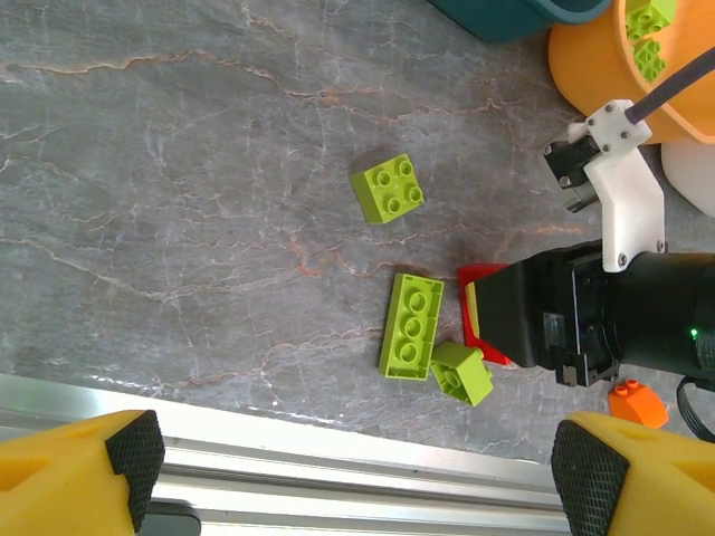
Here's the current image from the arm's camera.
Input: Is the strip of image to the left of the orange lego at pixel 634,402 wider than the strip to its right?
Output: yes
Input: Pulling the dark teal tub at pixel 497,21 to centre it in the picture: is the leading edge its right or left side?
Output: left
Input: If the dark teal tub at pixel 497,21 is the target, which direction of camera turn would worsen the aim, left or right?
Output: left
